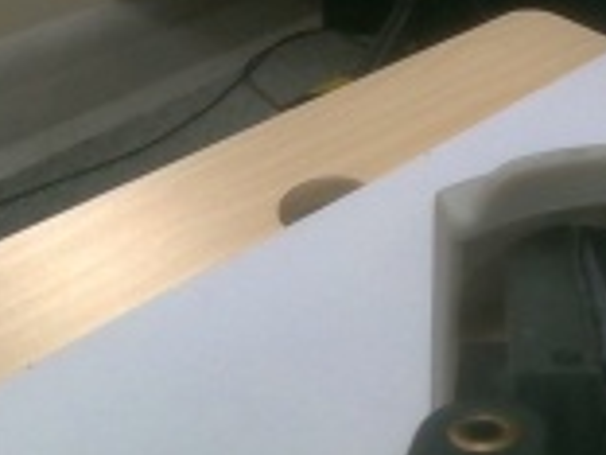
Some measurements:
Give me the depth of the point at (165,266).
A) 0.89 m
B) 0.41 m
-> B
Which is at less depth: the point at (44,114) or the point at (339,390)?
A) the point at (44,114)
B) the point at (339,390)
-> B
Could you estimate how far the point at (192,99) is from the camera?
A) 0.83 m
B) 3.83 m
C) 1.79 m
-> C
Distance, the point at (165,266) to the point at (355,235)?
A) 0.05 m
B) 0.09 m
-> B
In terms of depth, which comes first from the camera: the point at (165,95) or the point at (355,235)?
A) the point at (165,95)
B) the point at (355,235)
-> B
